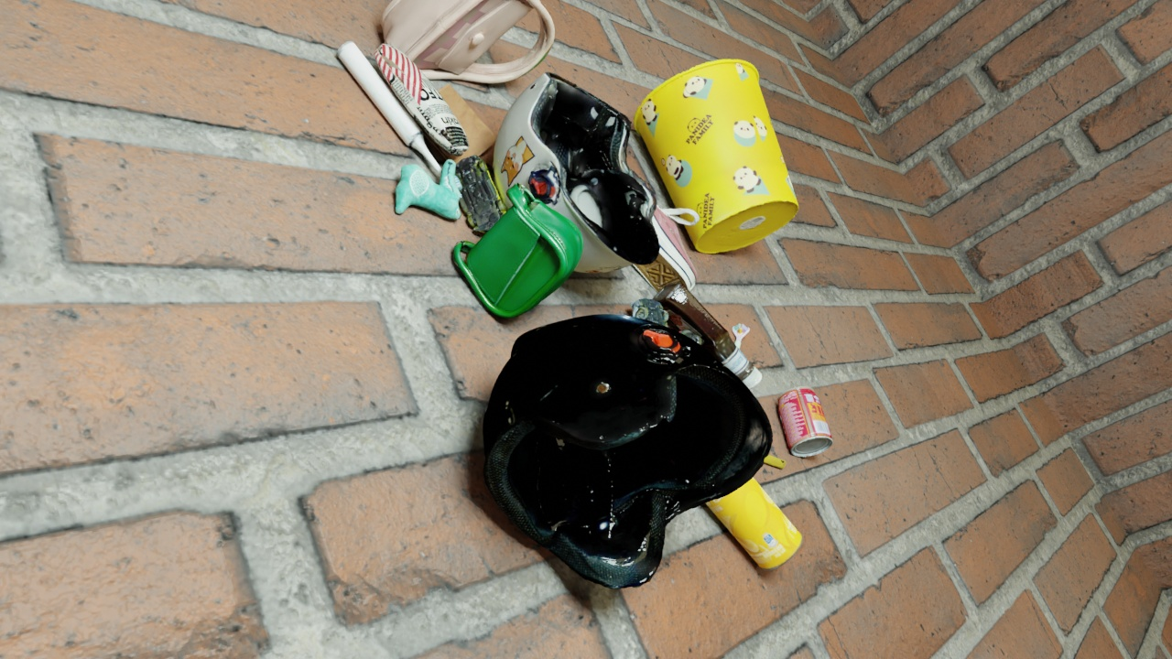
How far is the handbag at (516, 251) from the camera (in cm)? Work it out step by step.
Endpoints: (566, 217), (482, 305)
Actual span: about 13.9 cm
Span in pixels = sqrt((566 - 482)^2 + (305 - 217)^2) = 122 px
Focal length: about 840 px
Depth = focal length * actual span / span in pixels = 840 * 13.9 / 122 = 95.7 cm
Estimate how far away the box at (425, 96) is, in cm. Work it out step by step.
Endpoints: (379, 46), (463, 153)
Actual span: about 16.7 cm
Span in pixels = sqrt((463 - 379)^2 + (153 - 46)^2) = 136 px
Depth = focal length * actual span / span in pixels = 840 * 16.7 / 136 = 103.1 cm
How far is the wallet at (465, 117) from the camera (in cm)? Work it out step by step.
Endpoints: (450, 83), (468, 156)
Actual span: about 9.8 cm
Span in pixels = sqrt((468 - 450)^2 + (156 - 83)^2) = 75 px
Depth = focal length * actual span / span in pixels = 840 * 9.8 / 75 = 109.8 cm
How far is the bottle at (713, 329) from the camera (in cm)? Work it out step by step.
Endpoints: (664, 287), (761, 380)
Actual span: about 19.7 cm
Span in pixels = sqrt((761 - 664)^2 + (380 - 287)^2) = 134 px
Depth = focal length * actual span / span in pixels = 840 * 19.7 / 134 = 123.5 cm
